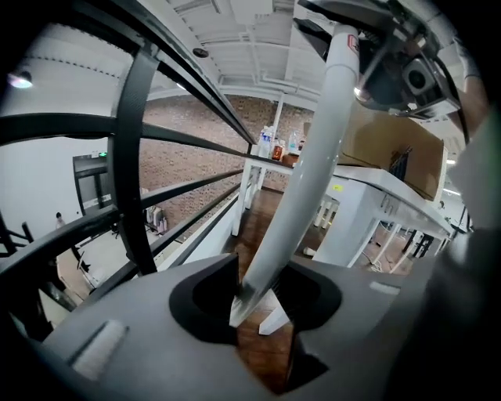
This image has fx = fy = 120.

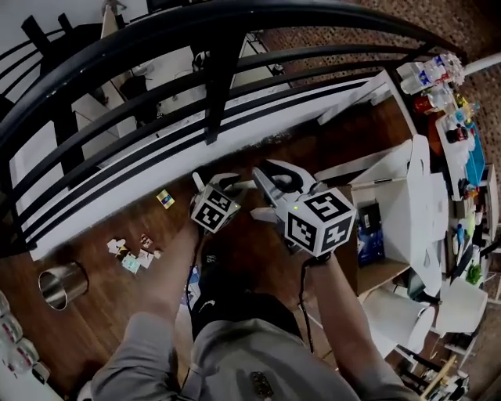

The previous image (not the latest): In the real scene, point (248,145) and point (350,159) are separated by three hundred three centimetres, point to point.
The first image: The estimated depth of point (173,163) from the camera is three hundred thirty-one centimetres.
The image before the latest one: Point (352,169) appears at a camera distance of eighteen centimetres.
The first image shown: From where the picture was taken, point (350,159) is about seventeen centimetres away.
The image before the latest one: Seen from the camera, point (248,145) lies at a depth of two hundred ninety-one centimetres.
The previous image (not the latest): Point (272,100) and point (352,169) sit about three hundred thirty-five centimetres from each other.
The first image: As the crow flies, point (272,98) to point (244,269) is three hundred fifty centimetres.
